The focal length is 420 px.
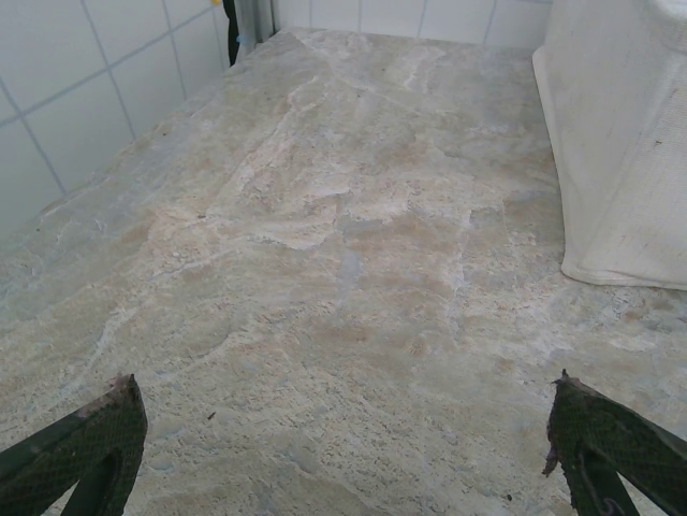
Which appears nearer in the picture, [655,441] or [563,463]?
[655,441]

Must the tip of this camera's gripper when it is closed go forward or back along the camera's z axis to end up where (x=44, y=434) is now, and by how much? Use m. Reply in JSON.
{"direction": "back", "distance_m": 0.026}

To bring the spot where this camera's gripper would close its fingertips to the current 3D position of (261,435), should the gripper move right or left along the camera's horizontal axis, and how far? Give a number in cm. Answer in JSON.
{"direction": "left", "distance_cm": 2.9}

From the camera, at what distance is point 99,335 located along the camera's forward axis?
0.176 m

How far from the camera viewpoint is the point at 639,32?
0.154 m

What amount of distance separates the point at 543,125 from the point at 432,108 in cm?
8.2

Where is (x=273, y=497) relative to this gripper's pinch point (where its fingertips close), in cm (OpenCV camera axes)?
(-2.3, 4.1, 3.6)

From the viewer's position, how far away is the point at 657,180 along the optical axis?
15.2cm

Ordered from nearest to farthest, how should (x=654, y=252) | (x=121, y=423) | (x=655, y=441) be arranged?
(x=655, y=441)
(x=121, y=423)
(x=654, y=252)

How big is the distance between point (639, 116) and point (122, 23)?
364 mm

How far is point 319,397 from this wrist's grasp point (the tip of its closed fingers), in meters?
0.063

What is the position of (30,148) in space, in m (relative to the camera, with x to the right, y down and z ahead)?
(-0.211, -0.075, 0.281)

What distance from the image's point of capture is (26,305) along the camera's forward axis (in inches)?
7.39

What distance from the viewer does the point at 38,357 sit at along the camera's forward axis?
168 mm

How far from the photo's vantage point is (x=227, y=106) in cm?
32.8

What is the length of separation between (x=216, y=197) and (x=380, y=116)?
0.141m

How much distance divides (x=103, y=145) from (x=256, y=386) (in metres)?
0.278

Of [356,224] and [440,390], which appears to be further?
[356,224]

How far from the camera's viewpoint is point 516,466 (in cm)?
13.7

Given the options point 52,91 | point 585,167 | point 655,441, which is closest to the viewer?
point 655,441

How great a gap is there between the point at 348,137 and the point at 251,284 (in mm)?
143

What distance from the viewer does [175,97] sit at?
40.8 centimetres

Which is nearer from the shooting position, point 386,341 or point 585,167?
point 386,341

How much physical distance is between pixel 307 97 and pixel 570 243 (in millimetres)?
230

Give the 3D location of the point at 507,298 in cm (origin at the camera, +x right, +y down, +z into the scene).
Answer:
(7.4, 1.7, 18.8)

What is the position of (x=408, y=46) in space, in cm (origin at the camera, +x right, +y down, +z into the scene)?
(6.7, -21.5, 42.3)

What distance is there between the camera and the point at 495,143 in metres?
0.283
